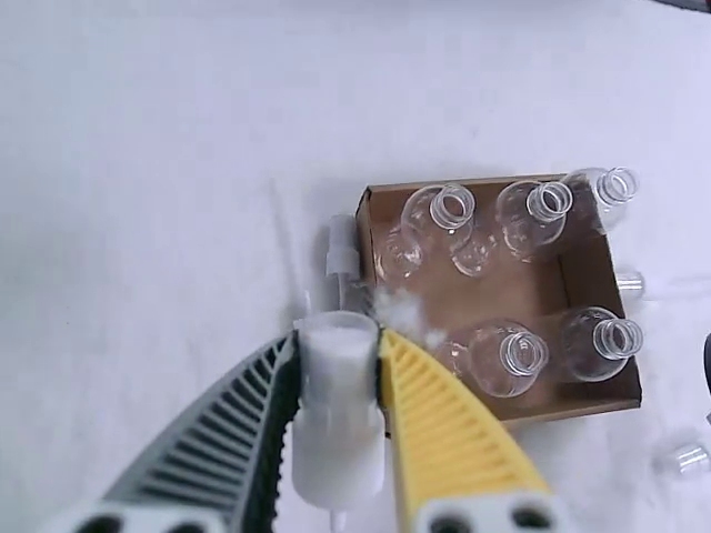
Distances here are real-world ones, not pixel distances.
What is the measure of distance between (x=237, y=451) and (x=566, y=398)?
0.31 meters

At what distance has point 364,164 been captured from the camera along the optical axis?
379 millimetres

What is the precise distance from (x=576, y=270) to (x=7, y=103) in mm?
414

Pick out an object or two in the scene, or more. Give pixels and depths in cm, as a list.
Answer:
- box [578,268]: 35.3 cm

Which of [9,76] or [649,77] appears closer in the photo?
[9,76]

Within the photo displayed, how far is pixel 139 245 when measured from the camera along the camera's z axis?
0.33 m

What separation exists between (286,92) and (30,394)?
0.27 meters

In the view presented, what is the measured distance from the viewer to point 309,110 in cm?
38.5

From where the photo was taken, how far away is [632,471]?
0.34m

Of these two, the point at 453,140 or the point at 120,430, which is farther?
the point at 453,140

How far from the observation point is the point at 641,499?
33.8 cm

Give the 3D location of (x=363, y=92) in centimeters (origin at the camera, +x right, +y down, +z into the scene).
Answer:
(0.7, -13.8, 39.8)

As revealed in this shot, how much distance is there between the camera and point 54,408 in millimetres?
294

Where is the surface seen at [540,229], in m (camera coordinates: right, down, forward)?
(0.128, -0.026, 0.348)

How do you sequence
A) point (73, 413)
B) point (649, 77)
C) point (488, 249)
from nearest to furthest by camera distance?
point (73, 413)
point (488, 249)
point (649, 77)

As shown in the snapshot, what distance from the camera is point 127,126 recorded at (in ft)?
1.17

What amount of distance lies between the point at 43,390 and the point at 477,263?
0.29 meters

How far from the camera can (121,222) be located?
0.34m
